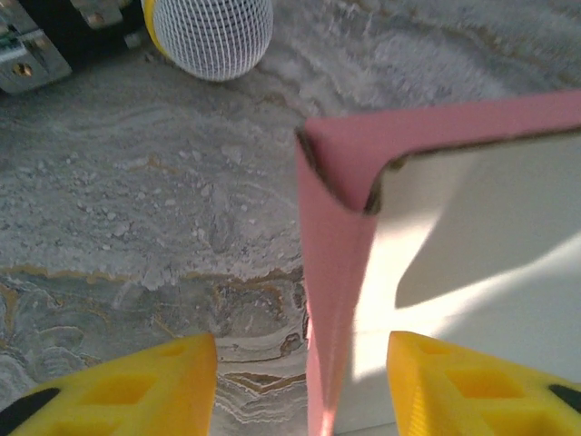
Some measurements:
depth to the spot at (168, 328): 14.1 centimetres.
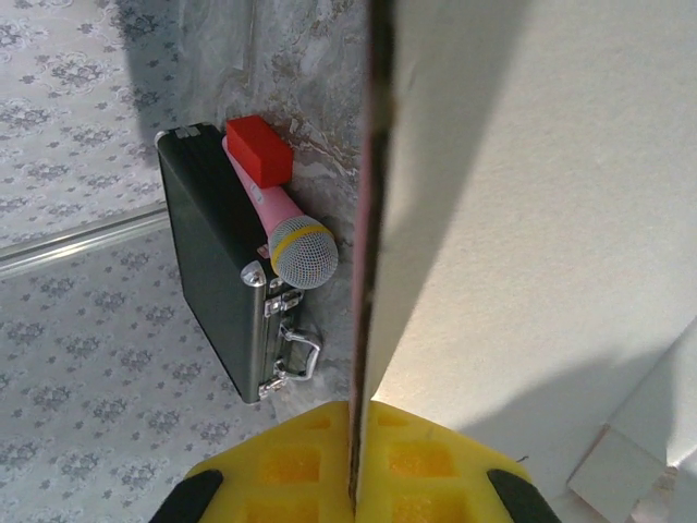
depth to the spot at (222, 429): 74.2 centimetres.
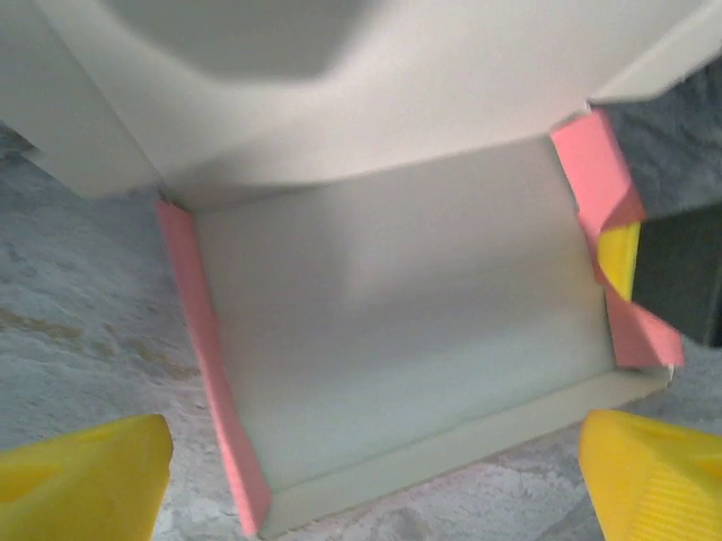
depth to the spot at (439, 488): 22.3 centimetres.
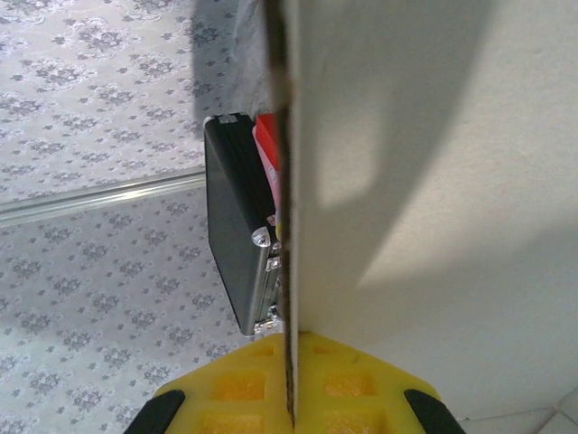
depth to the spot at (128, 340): 73.6 centimetres.
